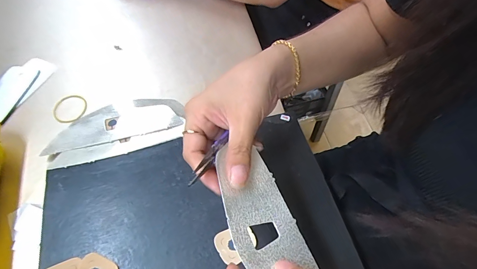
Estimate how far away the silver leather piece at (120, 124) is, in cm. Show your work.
Opposite edges: (41, 152), (183, 120)
Physical size ≈ 18.8 cm
Size in pixels = √((183 - 41)² + (152 - 120)²) = 146 px
Focal length ≈ 300 px
Depth = focal length · physical size / size in pixels = 300 · 18.8 / 146 = 38.6 cm
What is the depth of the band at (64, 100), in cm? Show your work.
Opposite edges: (52, 109), (87, 109)
Physical size ≈ 4.8 cm
Size in pixels = 87 - 52 = 35 px
Depth = focal length · physical size / size in pixels = 300 · 4.8 / 35 = 41.1 cm
